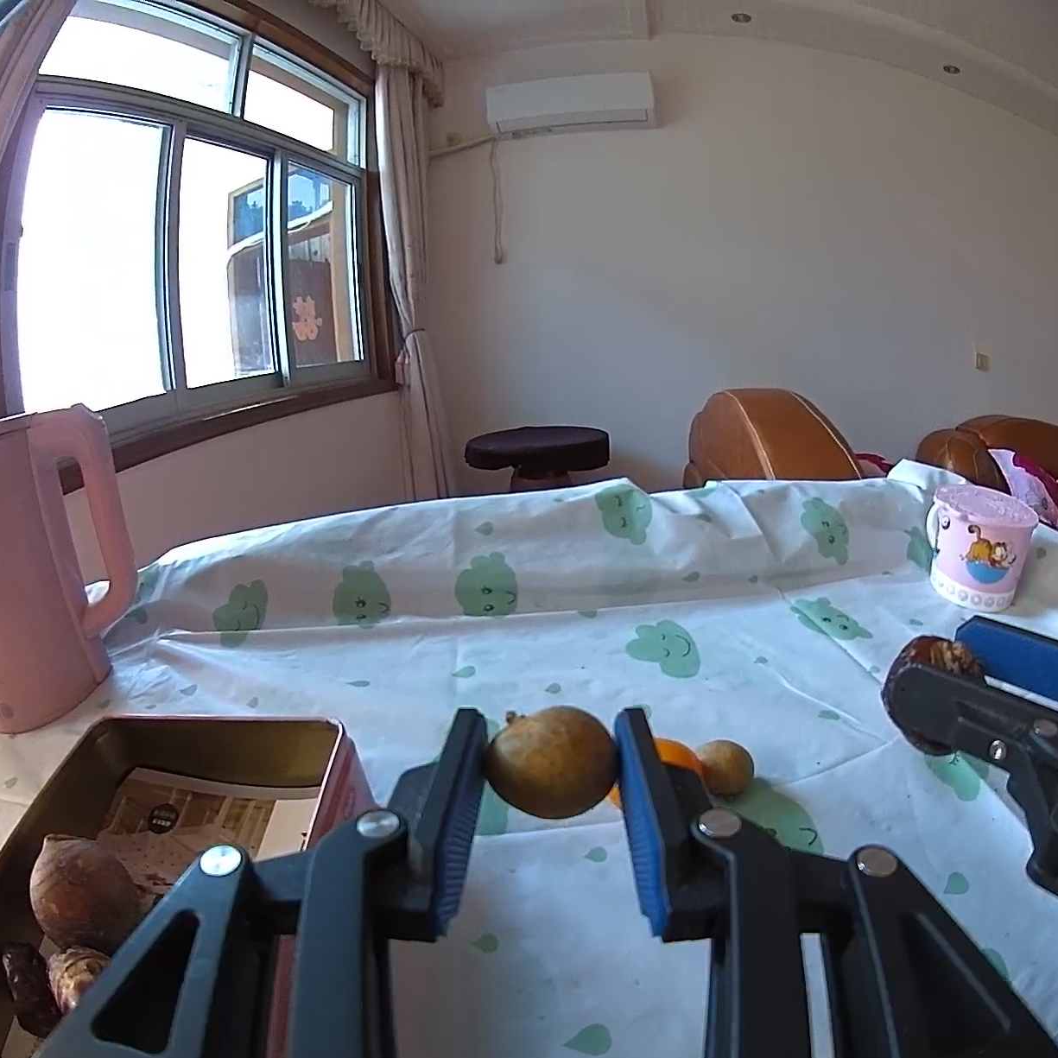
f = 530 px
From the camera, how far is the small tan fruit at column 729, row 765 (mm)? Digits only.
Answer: 202
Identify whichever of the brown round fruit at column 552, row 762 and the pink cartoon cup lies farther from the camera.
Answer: pink cartoon cup
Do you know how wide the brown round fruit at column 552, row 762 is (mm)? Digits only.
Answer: 28
